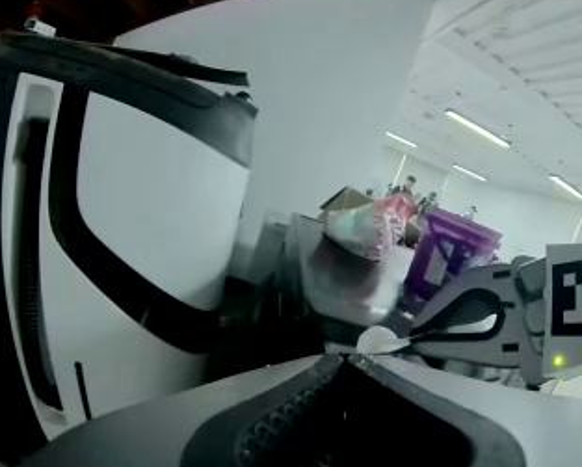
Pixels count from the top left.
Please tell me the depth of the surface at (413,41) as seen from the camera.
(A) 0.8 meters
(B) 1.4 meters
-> (B) 1.4 meters
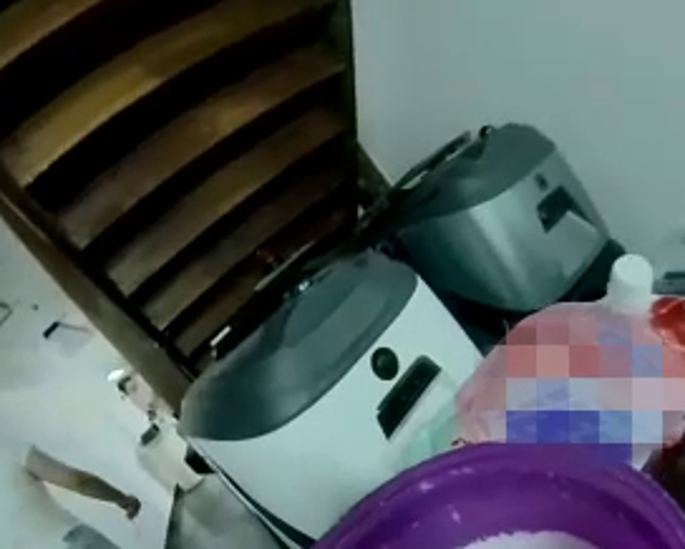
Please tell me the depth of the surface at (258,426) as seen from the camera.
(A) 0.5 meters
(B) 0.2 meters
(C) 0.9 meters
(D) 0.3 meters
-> (A) 0.5 meters
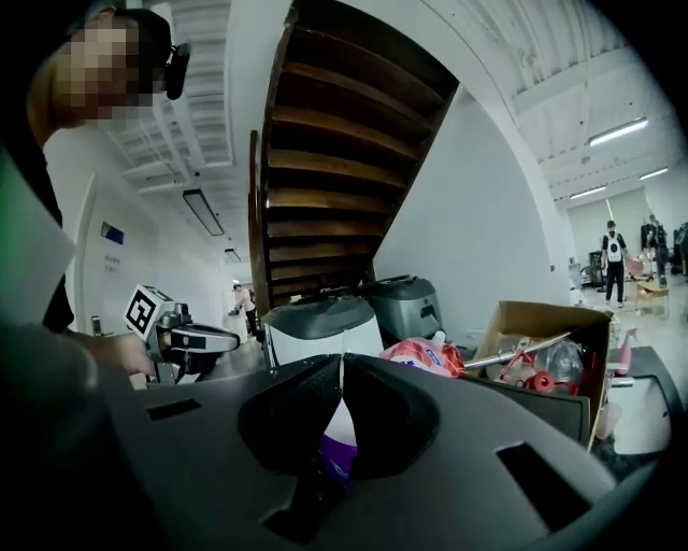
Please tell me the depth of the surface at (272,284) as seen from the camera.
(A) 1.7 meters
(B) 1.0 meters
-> (A) 1.7 meters
